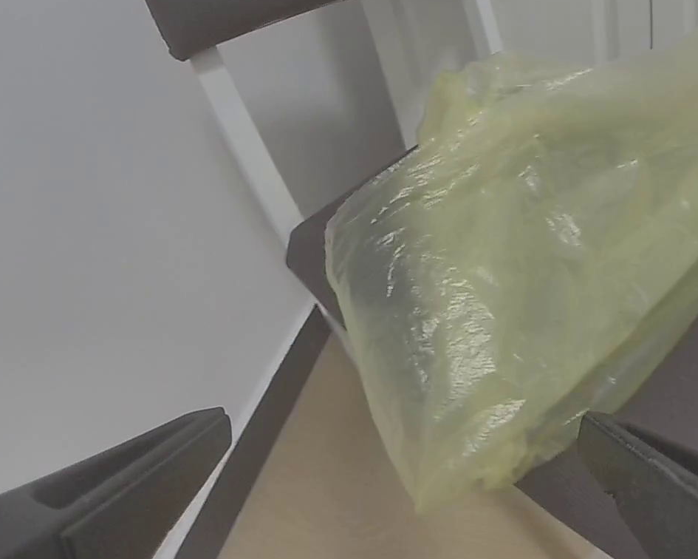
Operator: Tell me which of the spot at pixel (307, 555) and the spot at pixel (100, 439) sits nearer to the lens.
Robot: The spot at pixel (100, 439)
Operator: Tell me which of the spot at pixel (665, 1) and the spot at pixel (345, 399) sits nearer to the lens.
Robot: The spot at pixel (665, 1)
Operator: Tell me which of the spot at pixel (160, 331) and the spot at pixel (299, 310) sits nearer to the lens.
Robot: The spot at pixel (160, 331)
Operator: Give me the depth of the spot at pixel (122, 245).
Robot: 47.5 centimetres
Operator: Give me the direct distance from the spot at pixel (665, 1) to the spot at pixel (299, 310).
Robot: 78.7 centimetres
